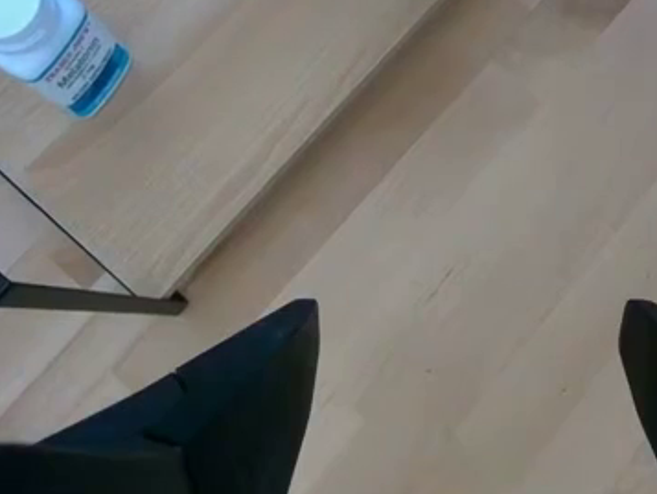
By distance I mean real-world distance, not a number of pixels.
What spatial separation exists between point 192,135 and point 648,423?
1.052 feet

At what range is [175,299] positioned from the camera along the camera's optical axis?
0.39 metres

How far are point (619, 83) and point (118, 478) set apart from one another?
0.43m

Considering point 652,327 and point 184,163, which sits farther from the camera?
point 184,163

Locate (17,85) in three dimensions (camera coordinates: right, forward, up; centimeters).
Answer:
(-18.3, 38.1, 9.7)

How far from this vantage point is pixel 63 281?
411 mm

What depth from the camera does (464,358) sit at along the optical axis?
0.38m

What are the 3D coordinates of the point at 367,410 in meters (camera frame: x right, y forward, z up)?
(0.025, 0.378, -0.102)

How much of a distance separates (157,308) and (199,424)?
30.4 cm

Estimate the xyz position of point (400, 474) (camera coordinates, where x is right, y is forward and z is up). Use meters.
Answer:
(0.045, 0.369, -0.141)

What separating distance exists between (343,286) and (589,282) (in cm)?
16.2

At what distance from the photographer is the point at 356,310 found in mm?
388

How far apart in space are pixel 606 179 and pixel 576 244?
5.0 cm

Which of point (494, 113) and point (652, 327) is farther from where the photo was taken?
point (494, 113)

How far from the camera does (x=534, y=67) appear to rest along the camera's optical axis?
40.0 cm

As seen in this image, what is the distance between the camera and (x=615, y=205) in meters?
0.38

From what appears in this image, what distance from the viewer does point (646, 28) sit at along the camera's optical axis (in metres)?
0.40

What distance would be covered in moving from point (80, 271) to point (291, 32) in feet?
0.68

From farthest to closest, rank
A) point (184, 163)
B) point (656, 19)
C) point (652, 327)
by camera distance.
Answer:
point (656, 19) > point (184, 163) > point (652, 327)

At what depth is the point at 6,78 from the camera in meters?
0.38

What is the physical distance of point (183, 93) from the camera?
1.220ft

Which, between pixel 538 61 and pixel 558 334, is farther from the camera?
pixel 538 61

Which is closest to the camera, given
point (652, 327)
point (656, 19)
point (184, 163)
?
point (652, 327)
